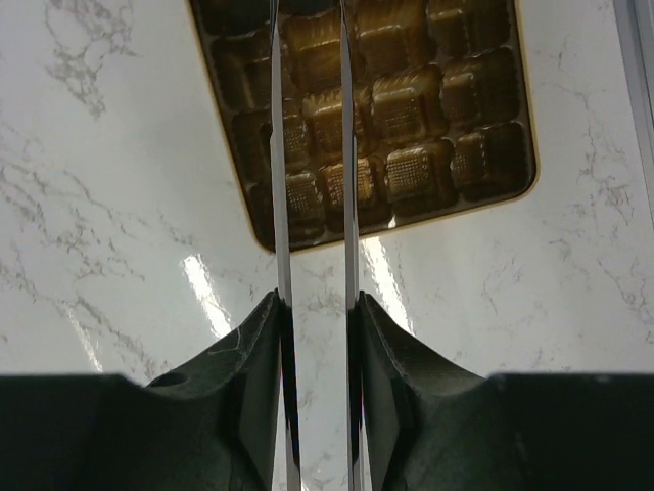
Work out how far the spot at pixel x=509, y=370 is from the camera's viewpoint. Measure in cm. 33.2 cm.
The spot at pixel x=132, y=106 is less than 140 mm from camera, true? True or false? False.
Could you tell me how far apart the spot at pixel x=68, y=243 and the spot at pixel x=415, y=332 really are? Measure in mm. 280 mm.
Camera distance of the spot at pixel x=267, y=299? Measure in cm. 13.4 cm.
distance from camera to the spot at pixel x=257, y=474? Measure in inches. 3.3 in.
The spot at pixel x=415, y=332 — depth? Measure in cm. 32.3 cm.
